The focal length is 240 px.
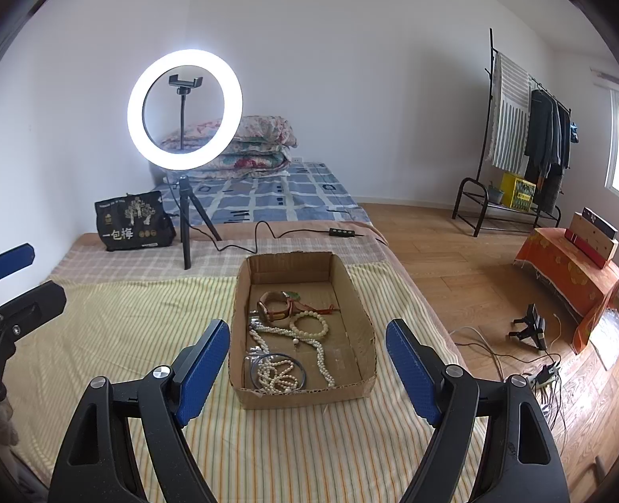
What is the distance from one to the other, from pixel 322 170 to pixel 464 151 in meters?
1.304

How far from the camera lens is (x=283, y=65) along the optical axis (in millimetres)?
1255

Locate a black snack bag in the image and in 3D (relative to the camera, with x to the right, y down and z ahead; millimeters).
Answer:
(130, 225), at (-460, -69, 505)

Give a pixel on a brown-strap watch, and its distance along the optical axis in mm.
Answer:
[275,309], 385 mm

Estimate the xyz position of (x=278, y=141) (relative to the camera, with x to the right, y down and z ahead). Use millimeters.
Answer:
(-147, -525, 1078)

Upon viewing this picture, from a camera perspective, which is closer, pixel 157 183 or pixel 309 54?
pixel 157 183

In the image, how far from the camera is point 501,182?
1.503 metres

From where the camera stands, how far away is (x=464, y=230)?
1.541m

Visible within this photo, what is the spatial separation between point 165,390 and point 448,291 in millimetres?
1119

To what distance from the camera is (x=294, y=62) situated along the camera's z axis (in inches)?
49.21

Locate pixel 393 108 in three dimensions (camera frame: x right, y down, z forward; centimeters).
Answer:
(59.4, -102.2, 145.3)

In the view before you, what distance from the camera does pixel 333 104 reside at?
56.10 inches

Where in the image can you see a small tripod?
(531, 322)

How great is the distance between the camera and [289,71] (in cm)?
127.9

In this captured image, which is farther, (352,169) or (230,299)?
(352,169)

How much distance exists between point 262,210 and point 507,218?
2349 mm

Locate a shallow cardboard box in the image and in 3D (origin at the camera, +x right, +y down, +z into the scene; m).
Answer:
[354, 311], at (0.066, 0.086, 0.341)

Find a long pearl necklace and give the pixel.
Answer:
[320, 361]

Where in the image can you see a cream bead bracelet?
[309, 324]

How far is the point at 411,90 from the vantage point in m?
1.377

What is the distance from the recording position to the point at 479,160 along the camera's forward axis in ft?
5.455

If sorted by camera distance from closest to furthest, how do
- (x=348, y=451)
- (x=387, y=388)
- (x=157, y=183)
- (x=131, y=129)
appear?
(x=348, y=451) → (x=387, y=388) → (x=131, y=129) → (x=157, y=183)

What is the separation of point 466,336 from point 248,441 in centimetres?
83.9
